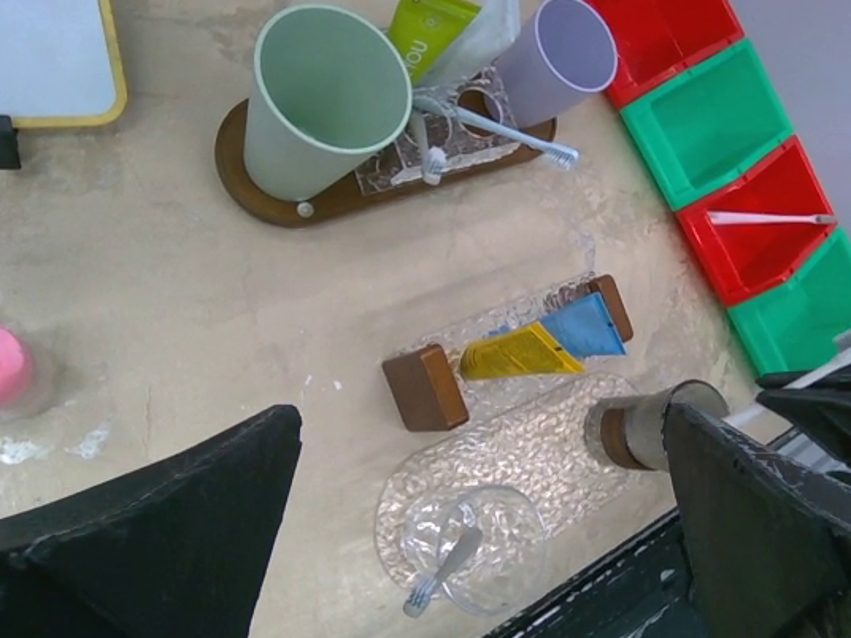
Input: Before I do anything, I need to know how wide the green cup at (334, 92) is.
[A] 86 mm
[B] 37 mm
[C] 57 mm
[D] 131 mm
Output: [A]
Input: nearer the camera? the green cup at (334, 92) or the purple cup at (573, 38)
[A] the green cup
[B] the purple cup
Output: [A]
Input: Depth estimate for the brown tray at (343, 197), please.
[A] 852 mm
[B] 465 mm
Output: [B]
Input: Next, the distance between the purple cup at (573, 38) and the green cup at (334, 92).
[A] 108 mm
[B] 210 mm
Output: [B]
